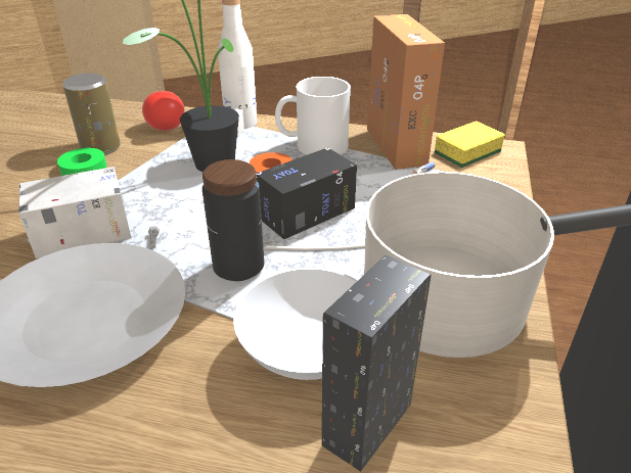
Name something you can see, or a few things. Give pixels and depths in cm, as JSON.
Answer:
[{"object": "sponge", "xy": [468, 143], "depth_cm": 93.4}, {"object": "pot", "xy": [483, 244], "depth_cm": 72.5}, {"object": "can", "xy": [92, 111], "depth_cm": 91.9}, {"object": "box", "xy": [371, 358], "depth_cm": 41.4}]

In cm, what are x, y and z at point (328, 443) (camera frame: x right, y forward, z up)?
(1.2, 51.1, -18.7)

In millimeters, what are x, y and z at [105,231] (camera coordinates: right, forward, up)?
(-276, 754, 7)

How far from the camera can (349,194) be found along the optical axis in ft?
2.659

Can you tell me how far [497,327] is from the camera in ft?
1.912

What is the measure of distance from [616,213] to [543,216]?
73 millimetres

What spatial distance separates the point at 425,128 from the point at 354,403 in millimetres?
554

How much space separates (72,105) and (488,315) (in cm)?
72.2

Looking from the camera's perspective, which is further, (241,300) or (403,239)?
(403,239)

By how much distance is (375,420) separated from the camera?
480mm

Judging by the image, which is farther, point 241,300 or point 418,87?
point 418,87

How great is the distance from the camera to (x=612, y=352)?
101.8cm

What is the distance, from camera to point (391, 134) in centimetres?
92.0

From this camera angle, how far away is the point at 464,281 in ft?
1.760

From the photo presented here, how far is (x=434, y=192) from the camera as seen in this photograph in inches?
27.79

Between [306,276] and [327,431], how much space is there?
196 millimetres

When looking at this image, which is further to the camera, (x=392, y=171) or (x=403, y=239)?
(x=392, y=171)

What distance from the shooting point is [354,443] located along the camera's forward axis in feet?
1.587
